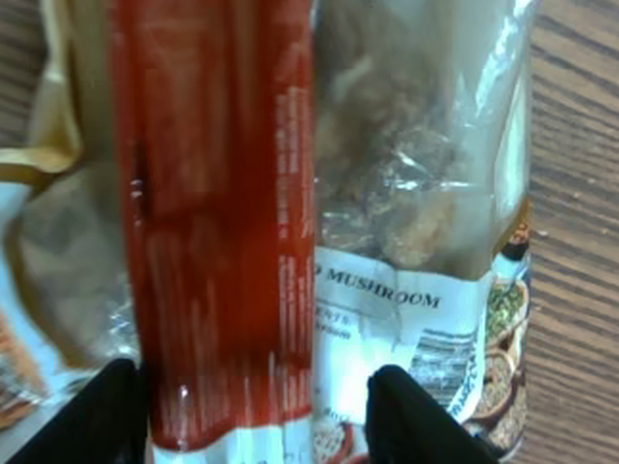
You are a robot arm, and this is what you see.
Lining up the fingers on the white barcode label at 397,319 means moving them 2.3 centimeters right and 0.2 centimeters up.
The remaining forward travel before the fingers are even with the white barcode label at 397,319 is 1.5 centimeters.
